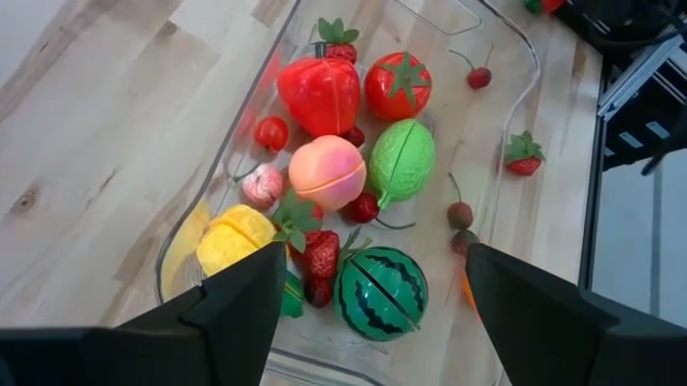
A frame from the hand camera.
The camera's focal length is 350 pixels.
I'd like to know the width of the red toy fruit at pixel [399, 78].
Roughly 52 millimeters
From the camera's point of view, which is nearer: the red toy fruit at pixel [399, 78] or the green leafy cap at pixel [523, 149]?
The red toy fruit
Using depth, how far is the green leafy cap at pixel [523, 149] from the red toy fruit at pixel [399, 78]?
Roughly 158 millimeters
